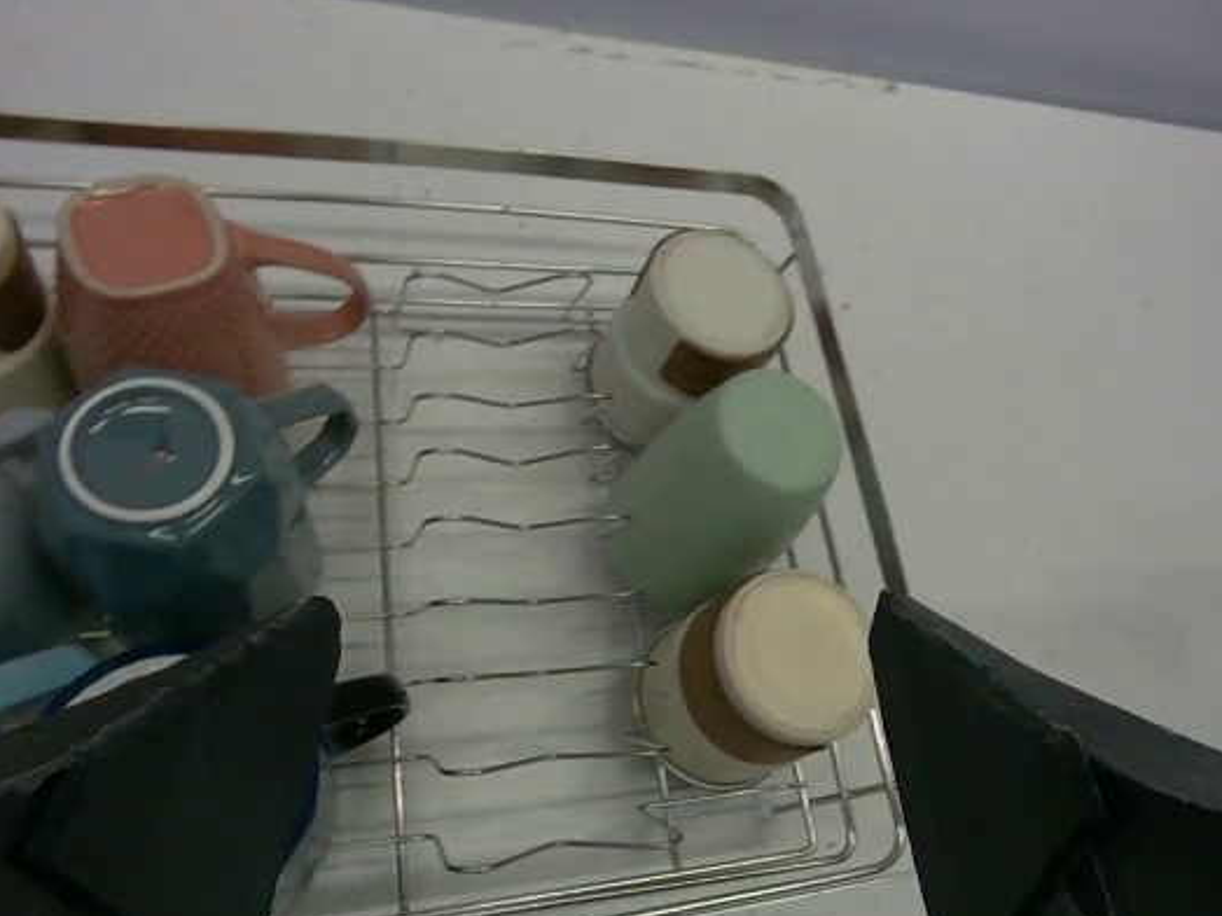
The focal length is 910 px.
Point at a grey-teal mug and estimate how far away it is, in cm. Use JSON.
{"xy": [171, 482], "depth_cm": 26.4}
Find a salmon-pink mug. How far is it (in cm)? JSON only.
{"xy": [160, 290], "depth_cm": 29.6}
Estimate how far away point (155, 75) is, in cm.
49.0
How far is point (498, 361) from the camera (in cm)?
47.4
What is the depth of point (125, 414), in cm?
26.8
